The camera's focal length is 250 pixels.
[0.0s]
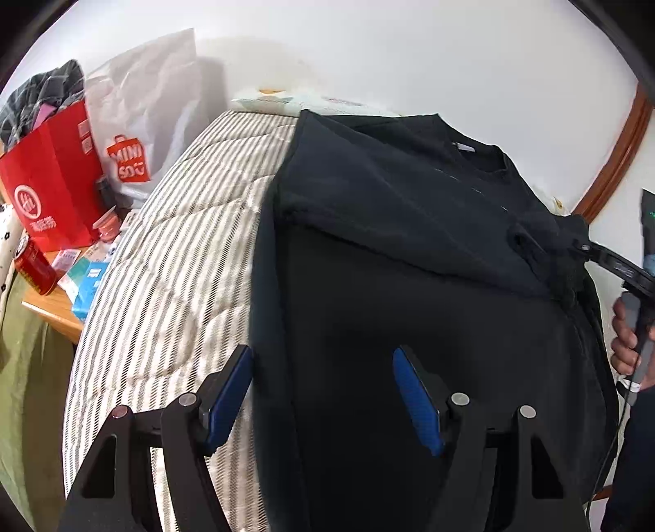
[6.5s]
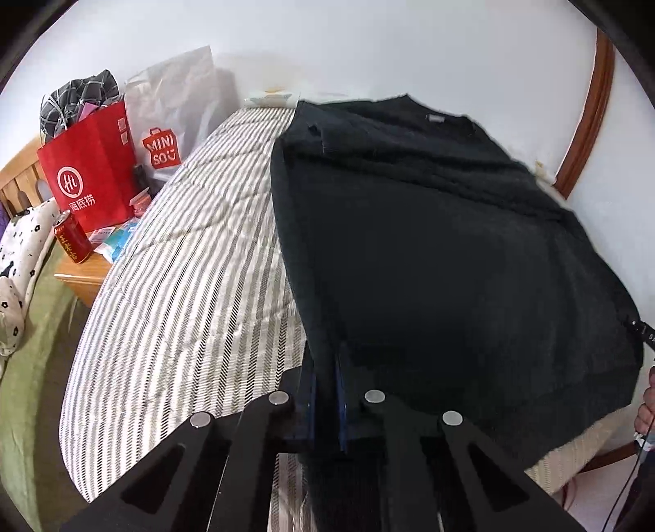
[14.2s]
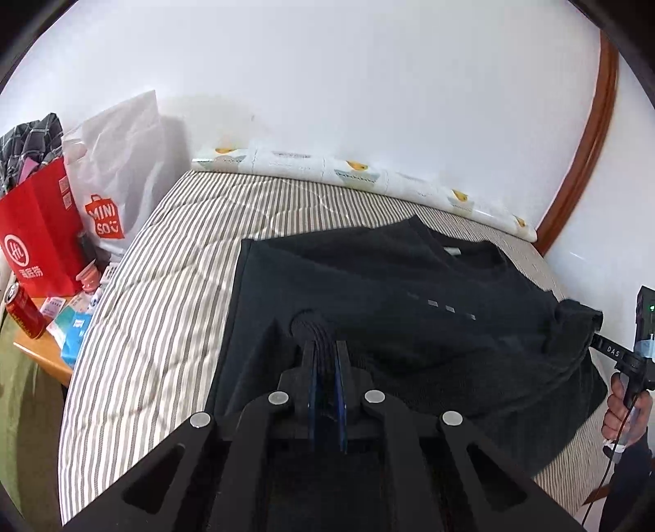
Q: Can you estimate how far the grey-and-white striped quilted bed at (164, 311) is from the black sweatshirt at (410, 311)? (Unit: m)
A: Roughly 0.228 m
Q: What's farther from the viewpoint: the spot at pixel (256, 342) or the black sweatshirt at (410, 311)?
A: The black sweatshirt at (410, 311)
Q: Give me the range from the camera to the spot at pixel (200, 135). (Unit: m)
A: Roughly 0.379 m
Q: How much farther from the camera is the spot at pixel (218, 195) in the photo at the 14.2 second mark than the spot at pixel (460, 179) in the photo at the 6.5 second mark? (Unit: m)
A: 0.093 m
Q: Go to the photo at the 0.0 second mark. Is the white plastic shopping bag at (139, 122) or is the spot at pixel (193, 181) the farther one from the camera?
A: The white plastic shopping bag at (139, 122)
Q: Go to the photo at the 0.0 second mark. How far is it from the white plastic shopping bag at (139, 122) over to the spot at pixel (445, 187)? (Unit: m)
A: Roughly 0.443 m
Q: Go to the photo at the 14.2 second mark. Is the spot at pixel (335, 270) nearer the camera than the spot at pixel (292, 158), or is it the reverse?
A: The spot at pixel (335, 270)
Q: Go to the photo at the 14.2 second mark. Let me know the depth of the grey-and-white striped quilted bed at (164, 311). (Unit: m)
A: Roughly 0.199 m
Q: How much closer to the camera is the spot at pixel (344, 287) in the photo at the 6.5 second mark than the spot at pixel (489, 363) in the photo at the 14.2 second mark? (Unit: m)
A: 0.048 m
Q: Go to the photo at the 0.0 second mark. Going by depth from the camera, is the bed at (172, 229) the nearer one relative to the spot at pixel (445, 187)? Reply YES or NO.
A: YES
